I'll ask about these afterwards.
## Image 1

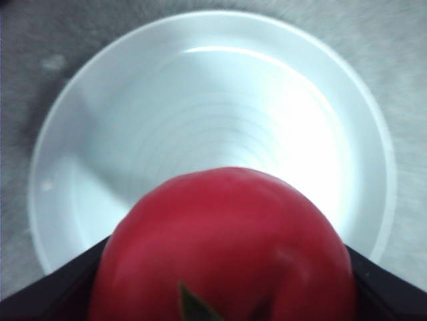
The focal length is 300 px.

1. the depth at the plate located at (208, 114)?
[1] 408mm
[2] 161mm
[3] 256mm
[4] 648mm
2
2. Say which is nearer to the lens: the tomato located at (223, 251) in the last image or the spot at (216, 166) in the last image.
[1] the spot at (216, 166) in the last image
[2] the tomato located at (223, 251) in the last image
2
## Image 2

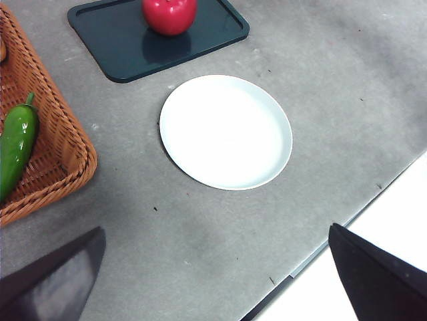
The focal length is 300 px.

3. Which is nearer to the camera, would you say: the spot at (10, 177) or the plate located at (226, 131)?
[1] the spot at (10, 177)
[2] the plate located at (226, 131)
1
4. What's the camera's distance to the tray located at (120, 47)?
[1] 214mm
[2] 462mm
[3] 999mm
2
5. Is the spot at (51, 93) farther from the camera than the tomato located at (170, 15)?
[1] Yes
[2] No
2
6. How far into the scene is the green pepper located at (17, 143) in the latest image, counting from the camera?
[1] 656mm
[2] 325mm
2
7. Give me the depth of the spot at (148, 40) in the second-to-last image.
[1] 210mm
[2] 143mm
2
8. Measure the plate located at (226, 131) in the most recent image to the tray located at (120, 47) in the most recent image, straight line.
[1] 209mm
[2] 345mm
1
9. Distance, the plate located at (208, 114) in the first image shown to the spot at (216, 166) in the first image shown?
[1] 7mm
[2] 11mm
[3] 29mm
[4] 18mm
3
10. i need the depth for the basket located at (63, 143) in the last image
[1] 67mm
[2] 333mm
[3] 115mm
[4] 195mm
2
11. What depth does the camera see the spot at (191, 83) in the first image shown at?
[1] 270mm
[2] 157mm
2
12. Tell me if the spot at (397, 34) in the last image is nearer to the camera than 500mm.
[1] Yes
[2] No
2
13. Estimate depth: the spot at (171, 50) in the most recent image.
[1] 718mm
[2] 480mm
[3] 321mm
2
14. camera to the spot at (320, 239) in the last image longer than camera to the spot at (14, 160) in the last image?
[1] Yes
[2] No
1
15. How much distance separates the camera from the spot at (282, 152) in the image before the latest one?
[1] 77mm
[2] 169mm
2
